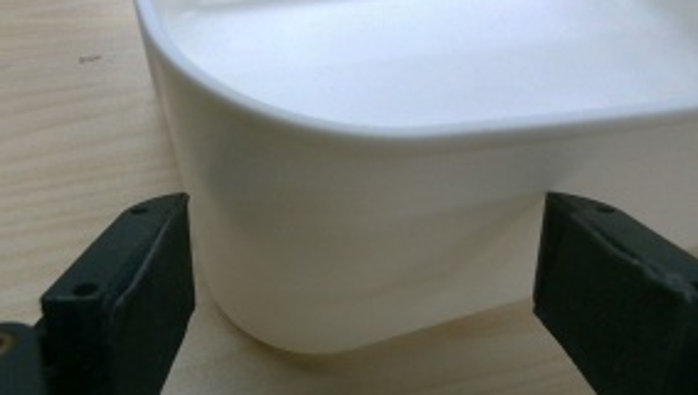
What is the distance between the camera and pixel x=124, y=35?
9.2 inches
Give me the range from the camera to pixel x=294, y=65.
9.0 inches
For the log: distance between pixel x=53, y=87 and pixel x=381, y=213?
6.9 inches
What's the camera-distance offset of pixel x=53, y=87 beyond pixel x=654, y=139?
4.3 inches
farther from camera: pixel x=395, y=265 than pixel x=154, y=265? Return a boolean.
true
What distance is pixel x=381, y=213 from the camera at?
3.5 inches
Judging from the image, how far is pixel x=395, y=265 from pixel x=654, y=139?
2.0 inches
